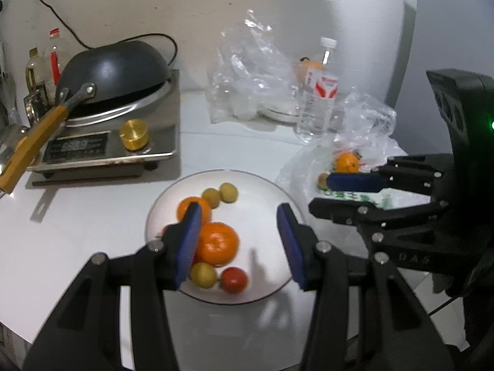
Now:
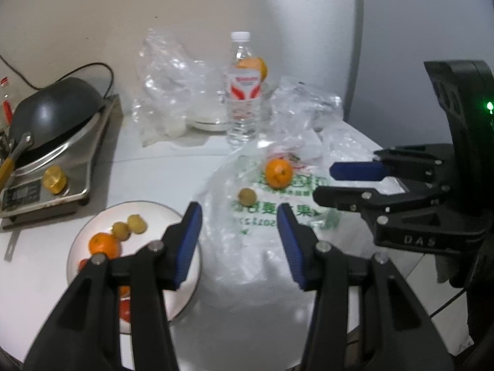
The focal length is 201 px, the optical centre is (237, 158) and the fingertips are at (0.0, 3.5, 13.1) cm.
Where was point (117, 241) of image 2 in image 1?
[209, 208]
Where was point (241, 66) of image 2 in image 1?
[316, 67]
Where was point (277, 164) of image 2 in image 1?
[347, 158]
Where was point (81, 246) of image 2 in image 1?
[165, 209]
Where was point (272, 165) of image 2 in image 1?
[344, 158]
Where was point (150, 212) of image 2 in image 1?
[244, 182]
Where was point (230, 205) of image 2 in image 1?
[310, 186]
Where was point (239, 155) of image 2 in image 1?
[317, 145]
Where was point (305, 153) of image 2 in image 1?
[368, 153]
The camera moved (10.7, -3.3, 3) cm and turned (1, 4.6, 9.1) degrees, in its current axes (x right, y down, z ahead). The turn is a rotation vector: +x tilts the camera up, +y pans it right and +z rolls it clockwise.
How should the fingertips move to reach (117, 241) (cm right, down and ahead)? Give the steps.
Same point in image 1: (209, 208)
Lens distortion: too large to triangulate
Depth by eye: about 20.3 cm
Right of the camera: about -15.0 cm
Down from the camera: about 10.4 cm
From the fingertips = (right, down, depth) - fingertips = (-15.0, 10.4, 20.3) - (0.0, 3.5, 13.1) = (-15.0, 6.9, 7.2) cm
If I closed now, would that point be between the fingertips? no
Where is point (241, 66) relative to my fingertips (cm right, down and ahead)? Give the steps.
Same point in image 1: (316, 67)
Lens distortion: too large to triangulate
Depth by eye: about 30.9 cm
Right of the camera: about 0.6 cm
Down from the camera: about -15.2 cm
From the fingertips = (right, down, depth) - fingertips = (0.6, -15.2, 30.9) - (0.0, 3.5, 13.1) = (0.6, -18.7, 17.8) cm
If I closed now, would that point be between the fingertips? no
